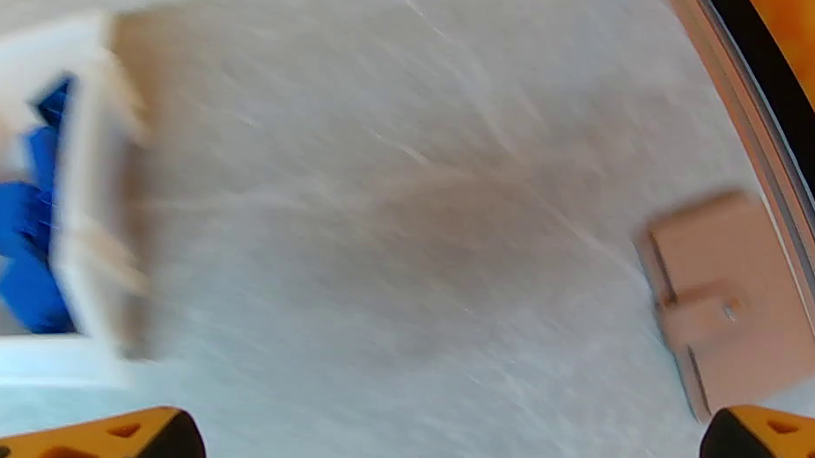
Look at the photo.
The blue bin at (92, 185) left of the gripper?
Yes

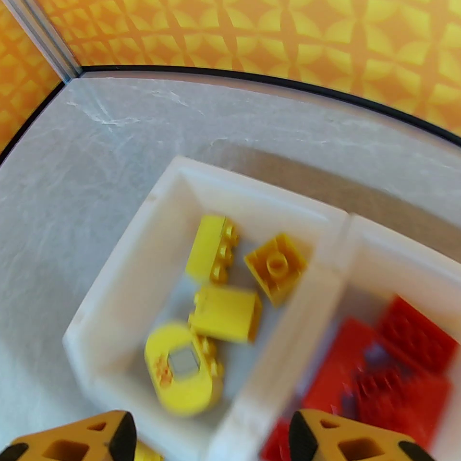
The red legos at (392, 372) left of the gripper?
No

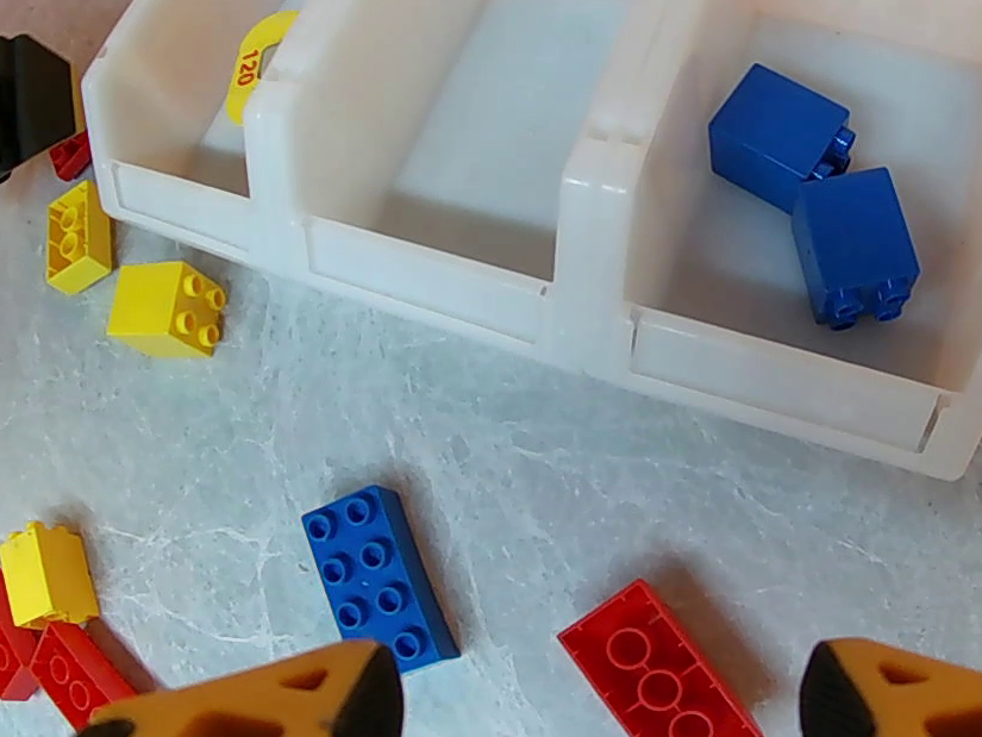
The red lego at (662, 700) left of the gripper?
No

